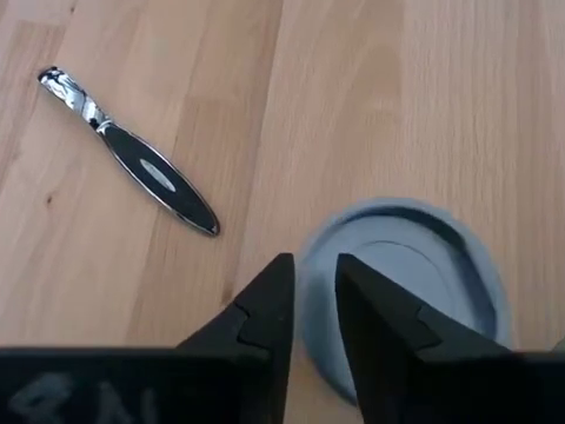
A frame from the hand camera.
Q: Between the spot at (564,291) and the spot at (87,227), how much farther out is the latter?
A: 4 centimetres
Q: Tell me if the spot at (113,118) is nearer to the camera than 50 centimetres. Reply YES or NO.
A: YES
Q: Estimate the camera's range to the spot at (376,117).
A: 20 centimetres
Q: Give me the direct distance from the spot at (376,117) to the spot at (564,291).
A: 12 centimetres
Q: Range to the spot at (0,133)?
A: 24 centimetres
